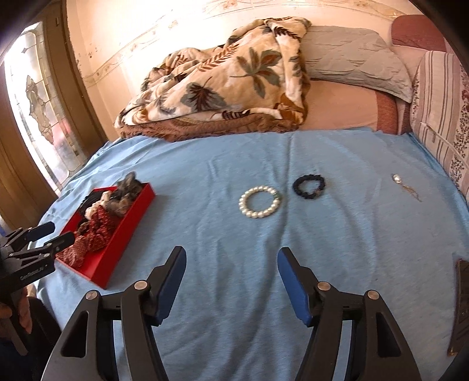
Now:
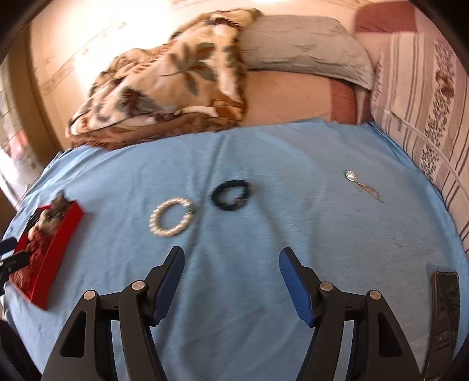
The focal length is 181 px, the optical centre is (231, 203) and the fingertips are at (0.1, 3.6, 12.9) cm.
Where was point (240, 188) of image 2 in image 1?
[316, 181]
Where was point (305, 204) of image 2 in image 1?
[367, 197]
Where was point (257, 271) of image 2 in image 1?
[338, 245]
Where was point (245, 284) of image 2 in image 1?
[330, 254]
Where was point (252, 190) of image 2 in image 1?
[326, 184]
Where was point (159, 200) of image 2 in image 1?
[243, 187]
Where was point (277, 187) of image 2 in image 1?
[344, 183]
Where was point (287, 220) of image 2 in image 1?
[355, 208]
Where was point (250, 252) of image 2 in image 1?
[331, 231]
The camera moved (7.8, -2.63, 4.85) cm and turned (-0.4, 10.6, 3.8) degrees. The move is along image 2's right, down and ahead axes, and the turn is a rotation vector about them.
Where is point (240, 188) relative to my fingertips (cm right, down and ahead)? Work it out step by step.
In image 1: (316, 181)
Lens distortion: too large to triangulate
Estimated depth ~ 27.4 cm
Right of the camera = (x - centre x) * depth / focal length = (240 - 231) * 27.4 / 181 = 1.4 cm
Down from the camera = (y - centre y) * depth / focal length = (188 - 203) * 27.4 / 181 = -2.3 cm
From the fingertips = (right, down, depth) - fingertips = (1.4, -2.3, 27.4) - (0.1, 3.6, 12.9) = (1.3, -5.9, 14.5) cm
Would the fingertips close on that exact spot? no
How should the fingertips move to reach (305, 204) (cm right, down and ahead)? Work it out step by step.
In image 1: (367, 197)
Lens distortion: too large to triangulate
Estimated depth ~ 23.3 cm
Right of the camera ~ 10.2 cm
Down from the camera ~ 0.1 cm
From the fingertips = (right, down, depth) - fingertips = (10.2, 0.1, 23.3) - (0.1, 3.6, 12.9) = (10.1, -3.5, 10.4) cm
Would the fingertips close on that exact spot? no
